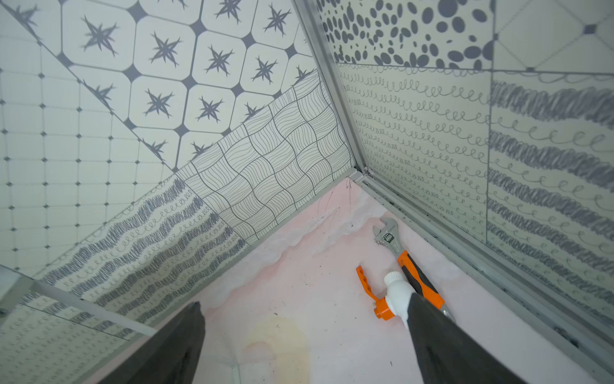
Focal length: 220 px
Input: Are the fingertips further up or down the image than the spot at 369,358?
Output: The fingertips are further up in the image.
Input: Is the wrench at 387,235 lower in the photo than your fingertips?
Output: No.
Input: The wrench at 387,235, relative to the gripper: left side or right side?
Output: Right, judging by the image.
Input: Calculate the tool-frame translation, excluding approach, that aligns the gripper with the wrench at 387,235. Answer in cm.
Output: It's 15.8 cm right and 17.4 cm down in the gripper's frame.
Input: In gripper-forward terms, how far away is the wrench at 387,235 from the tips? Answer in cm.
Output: 27.3 cm forward.
